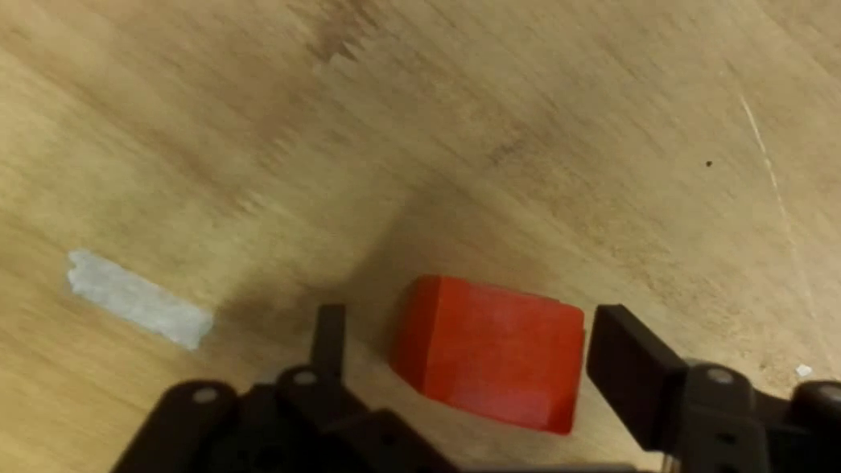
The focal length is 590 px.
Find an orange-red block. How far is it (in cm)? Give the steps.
Pixel: (489, 343)
Edges: (400, 332), (580, 372)
Apparent span = √((580 - 400)² + (372 - 332)²) = 184 px
Physical span ≈ 4.9 cm
Distance = focal length · physical span / apparent span = 590 · 4.9 / 184 = 15.7 cm
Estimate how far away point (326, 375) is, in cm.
12.1
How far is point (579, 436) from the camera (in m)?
0.188
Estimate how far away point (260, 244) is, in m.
0.163
